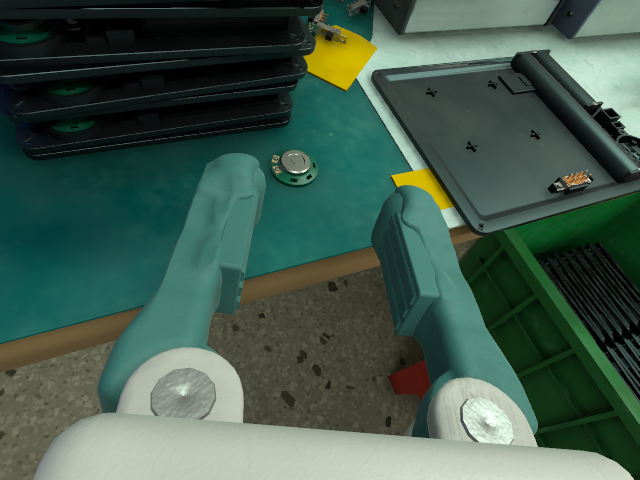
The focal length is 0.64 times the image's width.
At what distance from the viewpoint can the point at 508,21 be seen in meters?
0.301

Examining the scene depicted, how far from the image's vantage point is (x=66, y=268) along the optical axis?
0.153 metres

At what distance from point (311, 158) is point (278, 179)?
0.070 feet

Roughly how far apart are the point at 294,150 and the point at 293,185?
0.018 m

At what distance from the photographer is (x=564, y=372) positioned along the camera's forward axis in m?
0.458

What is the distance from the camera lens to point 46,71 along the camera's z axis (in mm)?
140

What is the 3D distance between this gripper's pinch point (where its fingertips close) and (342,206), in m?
0.071

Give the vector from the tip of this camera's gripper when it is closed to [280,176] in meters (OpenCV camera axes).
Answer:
(-0.019, -0.019, 0.070)

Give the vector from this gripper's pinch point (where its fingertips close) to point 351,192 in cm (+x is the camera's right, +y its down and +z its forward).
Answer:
(1.5, -1.2, 7.5)

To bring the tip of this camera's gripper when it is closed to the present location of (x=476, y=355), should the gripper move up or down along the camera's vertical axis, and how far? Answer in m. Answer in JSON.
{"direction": "down", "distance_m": 0.034}

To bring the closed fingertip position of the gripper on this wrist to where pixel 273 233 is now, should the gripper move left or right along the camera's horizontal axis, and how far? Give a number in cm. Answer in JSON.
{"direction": "left", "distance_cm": 2.0}

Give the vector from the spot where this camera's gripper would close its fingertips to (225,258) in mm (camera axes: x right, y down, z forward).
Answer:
(-20, 14, -36)

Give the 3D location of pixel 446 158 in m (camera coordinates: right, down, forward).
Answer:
(0.066, -0.043, 0.219)

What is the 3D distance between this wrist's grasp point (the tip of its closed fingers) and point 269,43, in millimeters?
78

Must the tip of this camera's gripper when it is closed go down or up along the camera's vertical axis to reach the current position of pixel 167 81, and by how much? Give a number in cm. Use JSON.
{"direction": "up", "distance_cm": 5.5}

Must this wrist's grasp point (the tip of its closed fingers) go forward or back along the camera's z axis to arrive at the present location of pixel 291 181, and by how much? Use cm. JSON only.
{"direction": "forward", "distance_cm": 7.2}

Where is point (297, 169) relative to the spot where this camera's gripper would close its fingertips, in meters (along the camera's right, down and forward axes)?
(-0.011, -0.022, 0.069)

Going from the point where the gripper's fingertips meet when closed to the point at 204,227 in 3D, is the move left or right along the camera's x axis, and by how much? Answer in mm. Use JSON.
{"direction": "left", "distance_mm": 26}

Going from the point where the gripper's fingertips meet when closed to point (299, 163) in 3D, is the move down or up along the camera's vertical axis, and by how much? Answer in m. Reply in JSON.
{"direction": "up", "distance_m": 0.025}

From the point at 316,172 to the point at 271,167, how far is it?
2.1 centimetres
